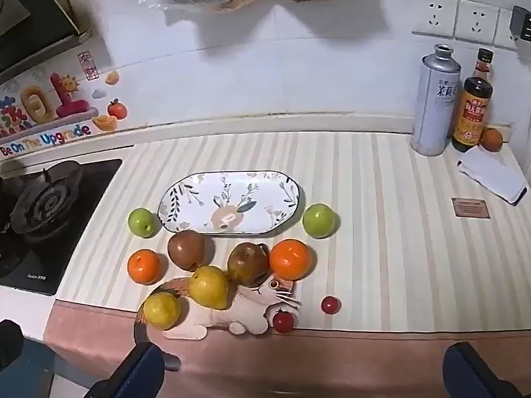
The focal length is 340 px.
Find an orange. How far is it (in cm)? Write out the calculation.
Location: (288, 257)
Endpoints: (269, 259), (311, 259)
Apparent size = 311 − 269 = 42 px
True size ≈ 6.5 cm
Depth = focal length × true size ÷ apparent size = 340 × 6.5 ÷ 42 = 52.6 cm
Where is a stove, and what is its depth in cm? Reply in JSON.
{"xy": [23, 240], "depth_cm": 64.8}
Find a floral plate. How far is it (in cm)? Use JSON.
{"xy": [222, 201], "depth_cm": 64.5}
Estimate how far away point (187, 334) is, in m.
0.497
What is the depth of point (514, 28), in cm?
45.7
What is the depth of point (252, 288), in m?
0.538
